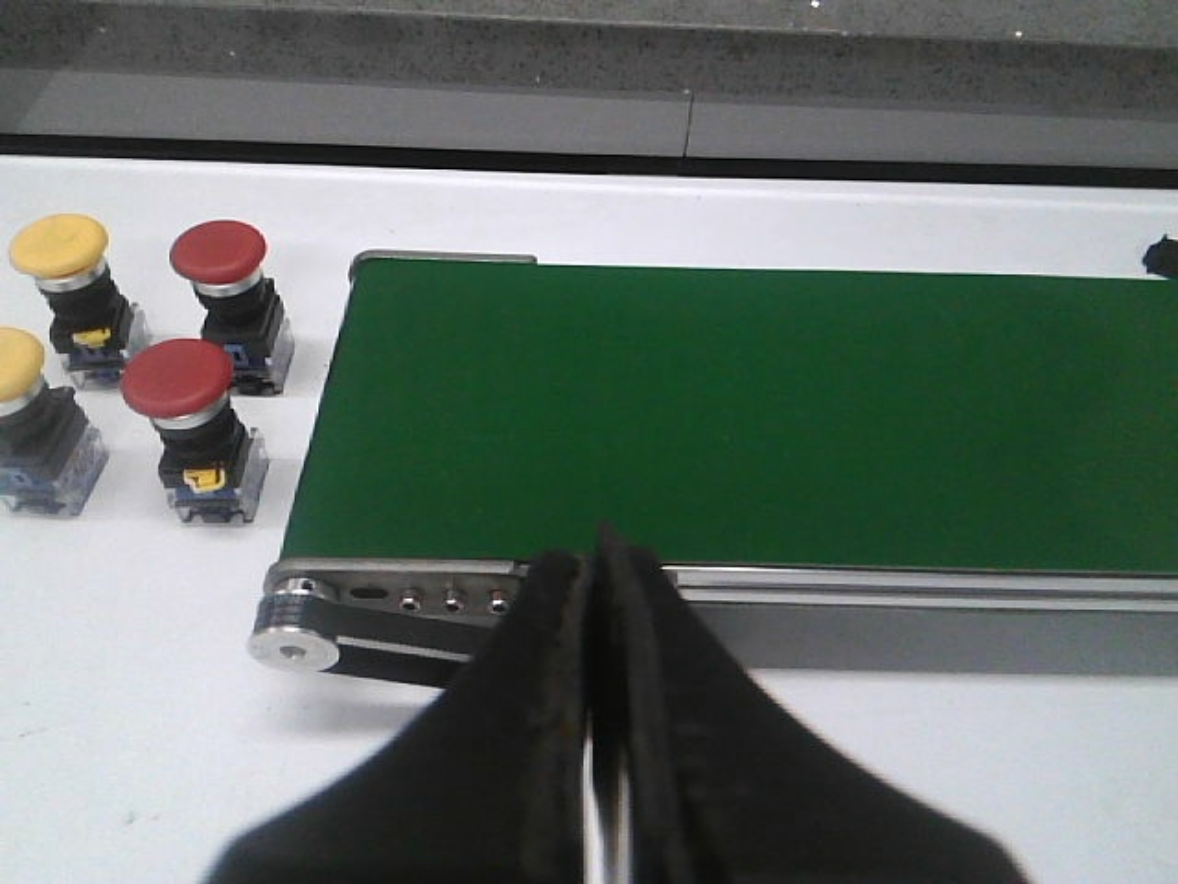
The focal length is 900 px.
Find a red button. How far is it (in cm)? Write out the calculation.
Location: (218, 253)
Edge pixels: (172, 252), (264, 252)
Size in the image = 264 − 172 = 92 px
Real size ≈ 3.6 cm
Depth = focal length × real size ÷ size in the image = 900 × 3.6 ÷ 92 = 35.2 cm
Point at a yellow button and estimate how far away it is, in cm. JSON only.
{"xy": [59, 247], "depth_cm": 37.6}
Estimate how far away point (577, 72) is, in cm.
50.5
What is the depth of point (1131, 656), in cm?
35.0
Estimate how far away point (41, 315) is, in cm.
45.1
